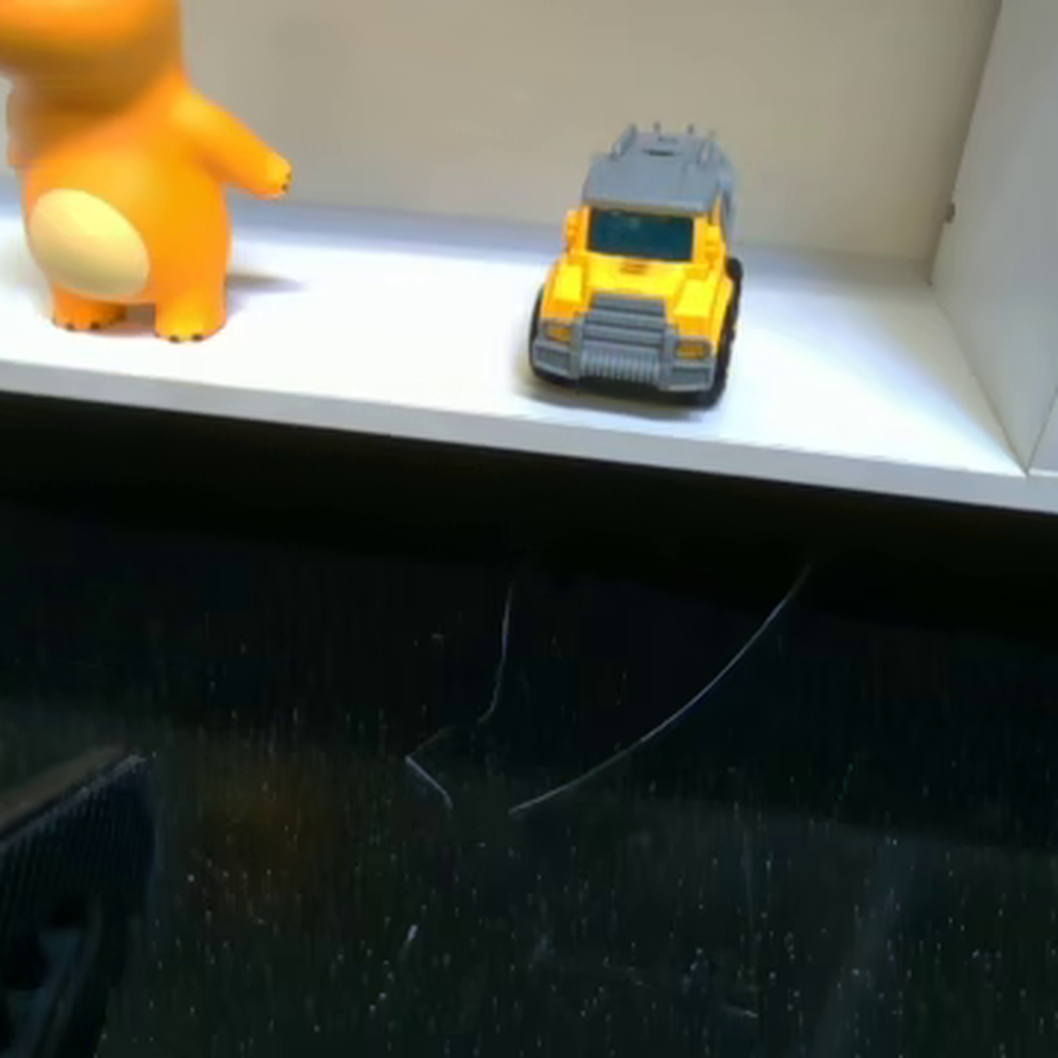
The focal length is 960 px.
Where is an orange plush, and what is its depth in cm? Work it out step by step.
Position in the image: (130, 148)
Endpoints: (20, 188), (224, 111)
Apparent size = √((224 − 20)² + (188 − 111)²) = 218 px
True size ≈ 7.0 cm
Depth = focal length × true size ÷ apparent size = 960 × 7.0 ÷ 218 = 30.8 cm
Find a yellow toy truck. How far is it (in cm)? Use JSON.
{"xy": [642, 295], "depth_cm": 27.9}
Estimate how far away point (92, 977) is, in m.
0.088
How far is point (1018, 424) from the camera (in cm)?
30.0
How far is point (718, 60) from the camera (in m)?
0.406
